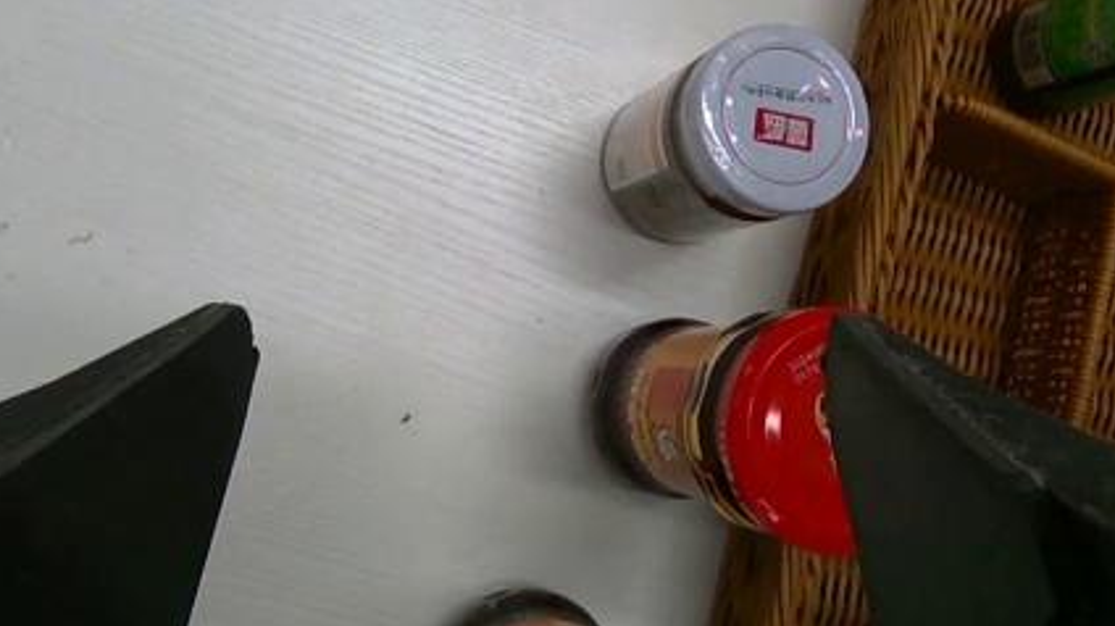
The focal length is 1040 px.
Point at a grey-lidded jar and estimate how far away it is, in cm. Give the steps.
Position in the image: (756, 135)
Edges: (687, 67), (785, 214)
Apparent size = √((785 - 687)² + (214 - 67)²) = 177 px
Actual size ≈ 5.5 cm
Distance from the camera = focal length × actual size / apparent size = 1040 × 5.5 / 177 = 32.3 cm
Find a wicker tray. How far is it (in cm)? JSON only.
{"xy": [1053, 253], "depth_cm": 43.2}
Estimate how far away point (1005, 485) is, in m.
0.09
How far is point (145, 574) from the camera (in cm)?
11.5
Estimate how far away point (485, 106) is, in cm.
39.6
